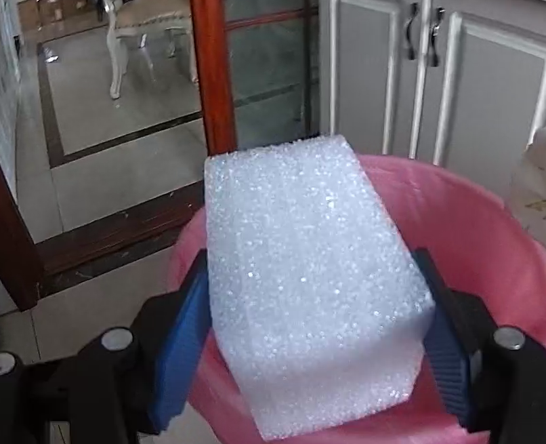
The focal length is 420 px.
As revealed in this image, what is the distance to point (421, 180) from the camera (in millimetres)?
318

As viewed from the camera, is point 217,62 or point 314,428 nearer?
point 314,428

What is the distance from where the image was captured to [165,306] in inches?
3.76

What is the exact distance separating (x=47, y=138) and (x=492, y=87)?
1997mm

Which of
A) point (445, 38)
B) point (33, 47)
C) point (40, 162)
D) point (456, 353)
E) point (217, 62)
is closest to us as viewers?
point (456, 353)

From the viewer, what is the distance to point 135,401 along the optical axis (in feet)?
0.235

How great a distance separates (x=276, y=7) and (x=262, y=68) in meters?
0.203

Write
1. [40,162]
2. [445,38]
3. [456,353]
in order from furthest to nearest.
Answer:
[40,162], [445,38], [456,353]

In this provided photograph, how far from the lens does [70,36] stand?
3.675 m

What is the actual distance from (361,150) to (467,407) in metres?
1.118

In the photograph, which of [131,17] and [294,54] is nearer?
[294,54]

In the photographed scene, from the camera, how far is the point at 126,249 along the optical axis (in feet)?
4.179

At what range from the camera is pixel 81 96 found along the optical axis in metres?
2.325

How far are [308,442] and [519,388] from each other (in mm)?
128

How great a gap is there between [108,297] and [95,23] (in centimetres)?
391.3

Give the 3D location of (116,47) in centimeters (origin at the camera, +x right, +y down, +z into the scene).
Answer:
(-89.7, -93.3, 207.5)

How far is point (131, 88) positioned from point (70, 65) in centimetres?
101.1

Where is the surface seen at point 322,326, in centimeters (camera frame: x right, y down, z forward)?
(1.1, 2.5, 9.6)

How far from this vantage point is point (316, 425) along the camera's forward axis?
0.129m

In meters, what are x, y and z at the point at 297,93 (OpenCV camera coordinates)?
(0.080, -0.442, 1.392)

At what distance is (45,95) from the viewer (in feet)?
7.853

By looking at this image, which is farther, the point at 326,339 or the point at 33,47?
the point at 33,47

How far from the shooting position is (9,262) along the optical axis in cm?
100.5
